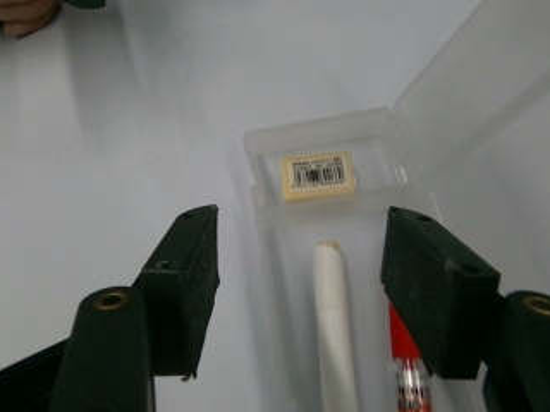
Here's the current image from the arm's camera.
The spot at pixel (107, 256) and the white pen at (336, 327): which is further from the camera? the spot at pixel (107, 256)
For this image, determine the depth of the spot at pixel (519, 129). about 12 cm
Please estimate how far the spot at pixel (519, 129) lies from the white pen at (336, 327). about 9 cm
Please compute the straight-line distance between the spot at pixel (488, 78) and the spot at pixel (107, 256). about 18 cm
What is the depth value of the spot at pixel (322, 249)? about 16 cm
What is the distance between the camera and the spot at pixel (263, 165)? about 19 cm
